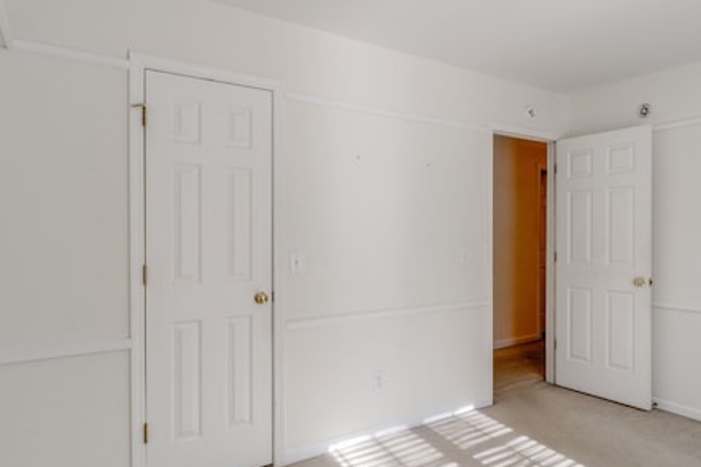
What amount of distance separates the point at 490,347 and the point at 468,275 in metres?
0.61

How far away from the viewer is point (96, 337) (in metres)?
2.31

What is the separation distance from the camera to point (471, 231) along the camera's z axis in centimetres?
345

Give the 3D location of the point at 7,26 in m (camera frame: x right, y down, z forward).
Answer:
(-1.33, -0.81, 2.00)

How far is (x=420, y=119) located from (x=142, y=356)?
2.21 meters

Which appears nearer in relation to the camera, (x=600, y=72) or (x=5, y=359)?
(x=5, y=359)

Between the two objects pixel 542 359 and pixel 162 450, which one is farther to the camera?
pixel 542 359

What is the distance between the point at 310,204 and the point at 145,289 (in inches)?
38.8

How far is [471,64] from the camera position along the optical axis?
3306mm

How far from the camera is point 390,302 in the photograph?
3108 millimetres

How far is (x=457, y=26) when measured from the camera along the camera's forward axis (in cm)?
270

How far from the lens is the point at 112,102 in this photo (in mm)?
2358

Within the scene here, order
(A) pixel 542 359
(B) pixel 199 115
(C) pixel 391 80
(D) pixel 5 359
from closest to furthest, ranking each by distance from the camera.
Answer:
(D) pixel 5 359
(B) pixel 199 115
(C) pixel 391 80
(A) pixel 542 359

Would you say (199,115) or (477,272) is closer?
(199,115)

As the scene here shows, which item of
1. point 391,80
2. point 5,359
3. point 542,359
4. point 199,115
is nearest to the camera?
point 5,359

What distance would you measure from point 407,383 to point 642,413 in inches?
70.6

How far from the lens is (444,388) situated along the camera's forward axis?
333 cm

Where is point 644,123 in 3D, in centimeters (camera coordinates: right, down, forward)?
(231, -87, 340)

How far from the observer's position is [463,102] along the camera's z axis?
341 centimetres

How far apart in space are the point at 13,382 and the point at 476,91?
3225mm

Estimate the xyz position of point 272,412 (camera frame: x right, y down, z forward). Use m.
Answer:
(-0.43, 1.03, 2.71)

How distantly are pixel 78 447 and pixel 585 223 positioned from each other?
12.0 ft

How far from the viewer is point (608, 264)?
3495mm
